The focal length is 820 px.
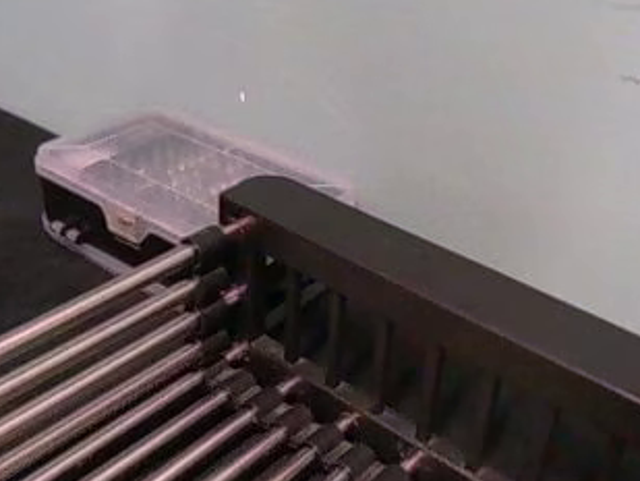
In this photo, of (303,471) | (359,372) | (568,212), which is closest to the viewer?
(303,471)

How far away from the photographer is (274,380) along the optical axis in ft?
1.153

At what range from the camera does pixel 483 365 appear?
0.270 metres

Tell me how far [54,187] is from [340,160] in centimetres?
15.2

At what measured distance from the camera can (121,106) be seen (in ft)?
1.773

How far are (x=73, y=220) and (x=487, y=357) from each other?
26.0 cm

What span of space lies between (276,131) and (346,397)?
17.9cm

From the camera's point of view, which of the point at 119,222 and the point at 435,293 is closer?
the point at 435,293

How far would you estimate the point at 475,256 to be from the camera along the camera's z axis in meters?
0.395

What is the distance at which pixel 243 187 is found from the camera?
0.340 metres

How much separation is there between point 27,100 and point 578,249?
42.9 centimetres

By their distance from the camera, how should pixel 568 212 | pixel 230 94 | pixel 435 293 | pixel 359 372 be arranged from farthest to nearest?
pixel 230 94 → pixel 568 212 → pixel 359 372 → pixel 435 293

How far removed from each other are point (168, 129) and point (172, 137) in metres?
0.013

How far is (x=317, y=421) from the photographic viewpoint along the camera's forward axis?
339 millimetres

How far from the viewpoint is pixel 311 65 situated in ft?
1.380

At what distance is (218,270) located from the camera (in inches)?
13.05

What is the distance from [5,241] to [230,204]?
0.623 feet

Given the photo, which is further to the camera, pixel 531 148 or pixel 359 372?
pixel 531 148

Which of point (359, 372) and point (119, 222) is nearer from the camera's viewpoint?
point (359, 372)

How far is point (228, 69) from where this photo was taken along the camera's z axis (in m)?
0.461

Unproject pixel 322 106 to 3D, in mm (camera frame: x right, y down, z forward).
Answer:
(1, -69, 425)

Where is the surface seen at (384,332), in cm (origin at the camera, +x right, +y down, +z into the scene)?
(2.4, 3.4, 29.8)

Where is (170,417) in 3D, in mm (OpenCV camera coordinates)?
(-61, 73, 337)
